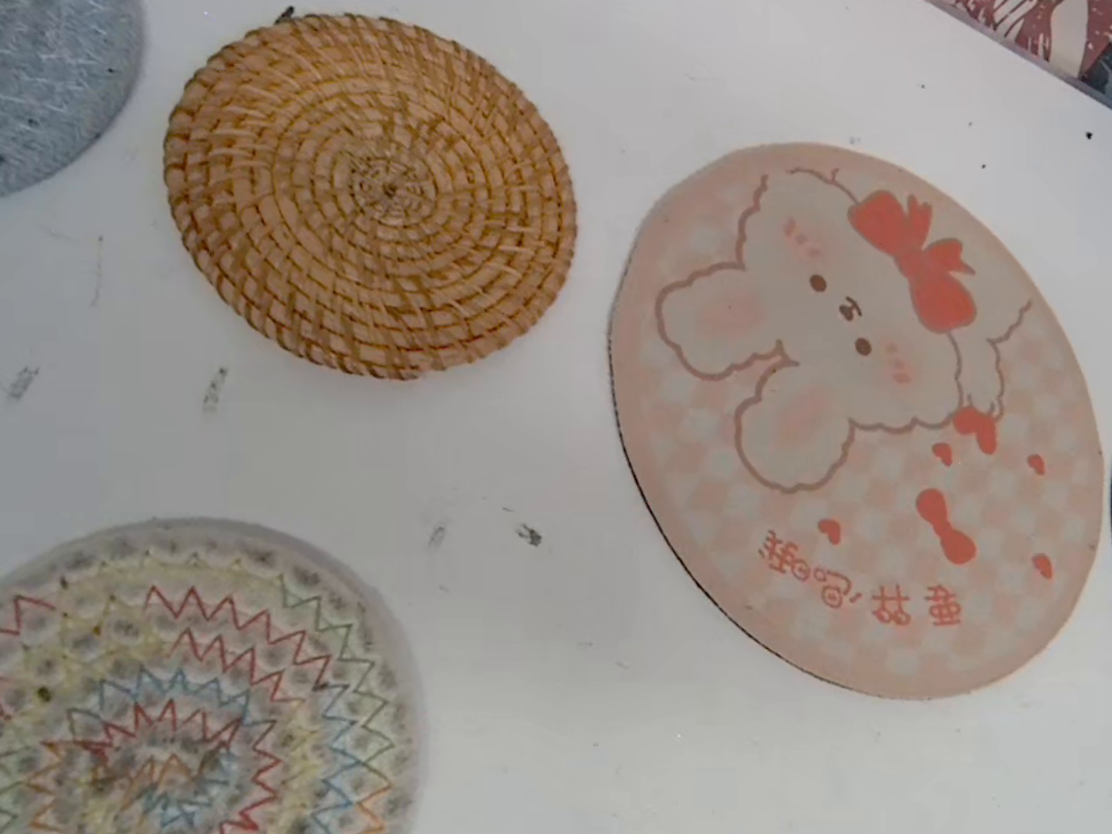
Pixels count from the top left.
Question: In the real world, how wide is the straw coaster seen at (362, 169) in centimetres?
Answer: 10.7

